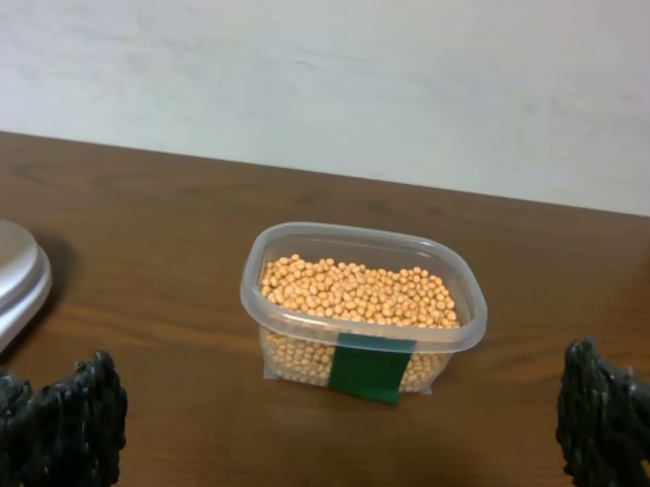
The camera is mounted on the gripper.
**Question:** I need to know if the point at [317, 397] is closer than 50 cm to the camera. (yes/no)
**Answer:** yes

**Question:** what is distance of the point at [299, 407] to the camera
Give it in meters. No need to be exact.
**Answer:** 0.28

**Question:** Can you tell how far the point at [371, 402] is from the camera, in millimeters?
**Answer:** 293

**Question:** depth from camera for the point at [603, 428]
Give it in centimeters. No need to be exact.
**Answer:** 7

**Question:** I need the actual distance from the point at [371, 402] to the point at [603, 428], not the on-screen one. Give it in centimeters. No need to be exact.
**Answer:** 23

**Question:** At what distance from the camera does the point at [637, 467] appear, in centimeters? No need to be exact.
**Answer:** 7

